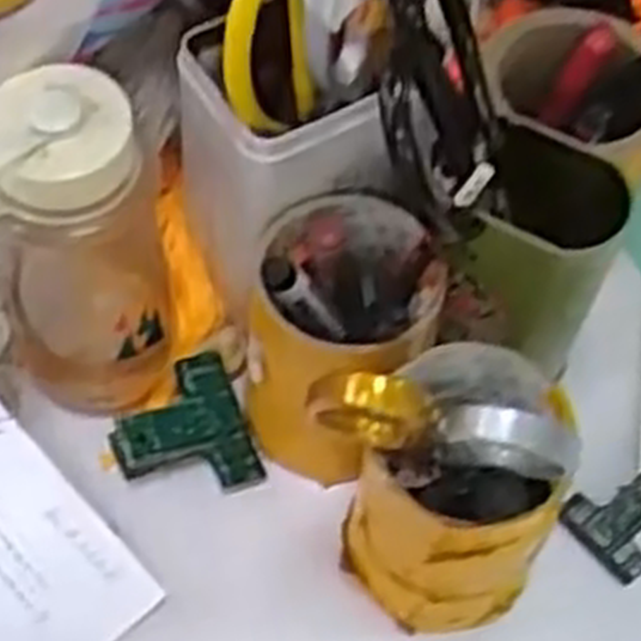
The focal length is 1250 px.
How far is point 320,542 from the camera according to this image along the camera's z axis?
1.950 ft

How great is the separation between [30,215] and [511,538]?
9.05 inches

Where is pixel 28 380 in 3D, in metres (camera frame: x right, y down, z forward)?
(-0.147, 0.030, 0.622)

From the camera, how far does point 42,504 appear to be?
58.5cm

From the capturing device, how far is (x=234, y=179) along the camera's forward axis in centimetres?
53.5

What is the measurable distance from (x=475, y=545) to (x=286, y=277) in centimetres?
13.8

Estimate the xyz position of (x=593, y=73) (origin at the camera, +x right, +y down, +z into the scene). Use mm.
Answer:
(130, -117, 618)

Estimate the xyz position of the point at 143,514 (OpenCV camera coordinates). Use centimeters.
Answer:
(-8.7, 9.5, 60.1)

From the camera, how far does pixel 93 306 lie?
2.032 ft

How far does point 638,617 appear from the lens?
580 millimetres

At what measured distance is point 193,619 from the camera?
0.571 m

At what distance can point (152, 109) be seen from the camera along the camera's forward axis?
58.8cm

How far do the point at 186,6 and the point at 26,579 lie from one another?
0.276 metres

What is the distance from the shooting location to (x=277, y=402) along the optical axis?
0.575 meters

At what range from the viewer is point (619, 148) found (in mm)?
586

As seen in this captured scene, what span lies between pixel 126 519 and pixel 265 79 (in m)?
0.219
